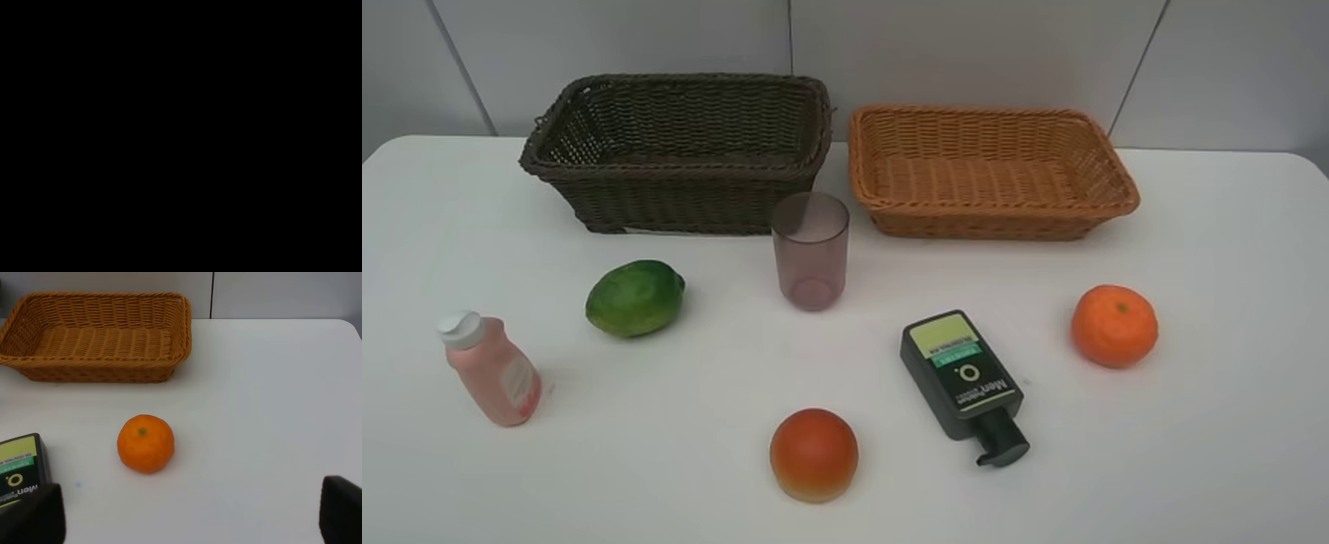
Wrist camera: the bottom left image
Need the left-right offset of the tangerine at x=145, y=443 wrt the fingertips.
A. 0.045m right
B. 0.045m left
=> B
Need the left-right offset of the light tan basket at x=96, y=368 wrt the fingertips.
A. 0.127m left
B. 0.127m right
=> A
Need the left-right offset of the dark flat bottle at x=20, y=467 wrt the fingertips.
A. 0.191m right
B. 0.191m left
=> B
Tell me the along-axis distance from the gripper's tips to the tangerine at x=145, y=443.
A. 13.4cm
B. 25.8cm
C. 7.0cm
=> B
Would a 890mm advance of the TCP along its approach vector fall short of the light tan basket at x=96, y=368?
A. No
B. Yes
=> A
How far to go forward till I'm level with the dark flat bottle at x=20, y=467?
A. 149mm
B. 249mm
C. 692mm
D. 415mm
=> B
